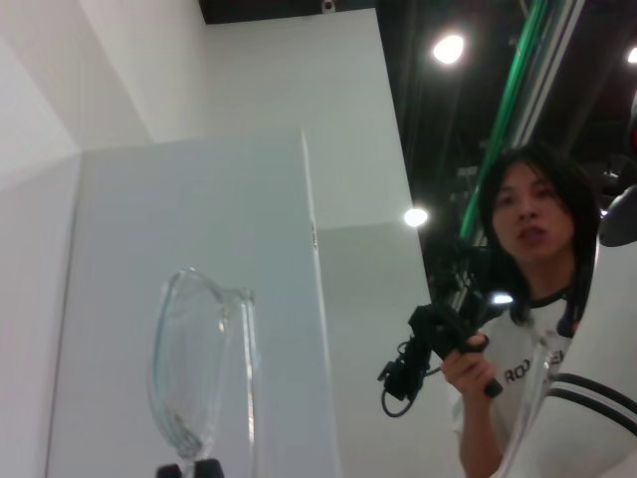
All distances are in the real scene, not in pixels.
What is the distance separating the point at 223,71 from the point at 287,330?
1789mm

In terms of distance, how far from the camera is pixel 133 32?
4.890 feet

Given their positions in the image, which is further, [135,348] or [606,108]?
[606,108]

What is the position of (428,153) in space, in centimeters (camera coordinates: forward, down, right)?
(437.7, -63.6, 83.9)

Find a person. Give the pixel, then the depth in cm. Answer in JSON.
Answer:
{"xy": [533, 299], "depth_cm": 116.3}

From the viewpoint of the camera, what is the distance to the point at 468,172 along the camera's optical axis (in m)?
4.460

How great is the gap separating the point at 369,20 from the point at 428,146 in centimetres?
190.9

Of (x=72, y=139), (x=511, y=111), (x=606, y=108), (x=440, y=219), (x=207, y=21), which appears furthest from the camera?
(x=440, y=219)

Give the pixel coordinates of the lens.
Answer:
(194, 368)

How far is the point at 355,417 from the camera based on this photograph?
5.595 feet

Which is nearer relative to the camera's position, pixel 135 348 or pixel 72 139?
pixel 135 348

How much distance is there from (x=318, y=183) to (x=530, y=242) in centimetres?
107.9

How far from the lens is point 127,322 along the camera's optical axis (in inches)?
35.06

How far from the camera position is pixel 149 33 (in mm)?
1631

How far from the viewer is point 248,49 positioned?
2.476m

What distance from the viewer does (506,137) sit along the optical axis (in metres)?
3.358

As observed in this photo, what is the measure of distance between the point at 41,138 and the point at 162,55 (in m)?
0.909

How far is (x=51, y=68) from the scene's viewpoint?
98.2cm

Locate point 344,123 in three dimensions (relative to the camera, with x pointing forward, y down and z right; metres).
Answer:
(2.247, -0.438, 0.121)
